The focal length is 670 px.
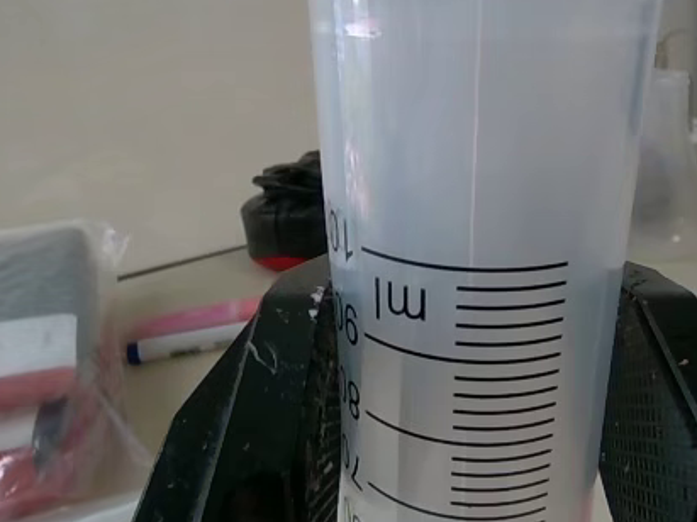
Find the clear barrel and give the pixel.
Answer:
[475,302]

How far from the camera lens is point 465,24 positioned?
0.202 feet

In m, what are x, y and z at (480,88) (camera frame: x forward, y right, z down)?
(0.063, 0.013, -0.017)

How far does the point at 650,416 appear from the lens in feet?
0.220

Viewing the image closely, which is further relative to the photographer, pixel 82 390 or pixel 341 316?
pixel 82 390

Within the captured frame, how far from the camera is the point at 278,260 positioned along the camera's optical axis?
0.517 m

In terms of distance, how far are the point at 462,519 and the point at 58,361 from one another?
0.894 ft

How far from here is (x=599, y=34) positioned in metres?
0.062

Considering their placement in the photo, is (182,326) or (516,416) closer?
(516,416)

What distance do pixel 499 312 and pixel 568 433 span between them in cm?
2.0

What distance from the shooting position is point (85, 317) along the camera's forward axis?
14.72 inches

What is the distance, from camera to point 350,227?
2.99 inches

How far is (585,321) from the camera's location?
0.239 ft

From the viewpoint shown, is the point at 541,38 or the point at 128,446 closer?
the point at 541,38

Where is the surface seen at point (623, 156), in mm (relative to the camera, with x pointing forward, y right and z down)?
(68, 29, -11)

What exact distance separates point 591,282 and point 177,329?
38.1 centimetres

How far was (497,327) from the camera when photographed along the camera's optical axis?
0.232ft
